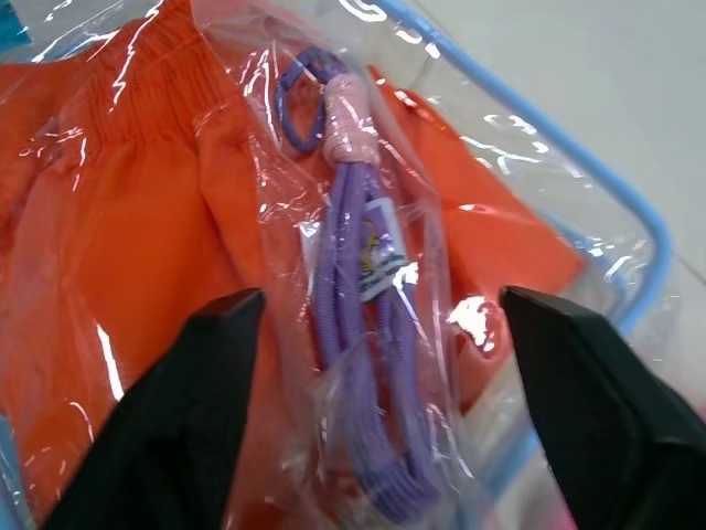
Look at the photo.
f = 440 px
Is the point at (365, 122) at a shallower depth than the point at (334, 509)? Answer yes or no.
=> no
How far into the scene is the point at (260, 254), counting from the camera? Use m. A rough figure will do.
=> about 0.11 metres
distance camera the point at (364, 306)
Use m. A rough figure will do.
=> about 0.11 metres
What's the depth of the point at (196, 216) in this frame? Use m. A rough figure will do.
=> about 0.12 metres
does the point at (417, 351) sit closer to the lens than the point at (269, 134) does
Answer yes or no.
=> yes
